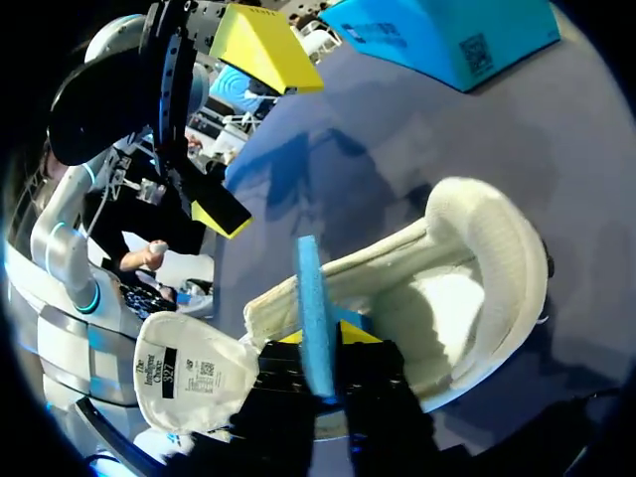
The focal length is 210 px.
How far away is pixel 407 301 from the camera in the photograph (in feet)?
0.502

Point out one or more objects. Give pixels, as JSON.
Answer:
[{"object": "blue-edged insole", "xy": [314, 298]}]

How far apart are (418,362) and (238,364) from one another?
131 millimetres

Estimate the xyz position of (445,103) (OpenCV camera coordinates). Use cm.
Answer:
(12.6, -15.6, 16.8)

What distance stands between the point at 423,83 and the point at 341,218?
0.214 meters

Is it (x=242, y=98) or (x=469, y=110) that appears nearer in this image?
(x=469, y=110)

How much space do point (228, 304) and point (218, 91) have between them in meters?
3.154

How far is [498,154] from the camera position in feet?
0.406

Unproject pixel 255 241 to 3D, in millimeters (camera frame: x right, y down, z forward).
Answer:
(-139, -4, 365)

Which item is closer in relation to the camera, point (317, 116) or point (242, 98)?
point (317, 116)

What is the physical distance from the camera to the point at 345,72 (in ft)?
1.120

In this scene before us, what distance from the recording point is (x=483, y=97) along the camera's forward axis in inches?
5.31

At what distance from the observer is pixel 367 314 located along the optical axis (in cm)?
17.1

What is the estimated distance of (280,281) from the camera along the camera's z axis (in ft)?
0.914

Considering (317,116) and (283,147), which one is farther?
(283,147)

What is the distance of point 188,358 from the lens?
0.093 meters

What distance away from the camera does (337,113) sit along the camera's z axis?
0.304 m

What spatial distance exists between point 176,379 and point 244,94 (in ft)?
10.522
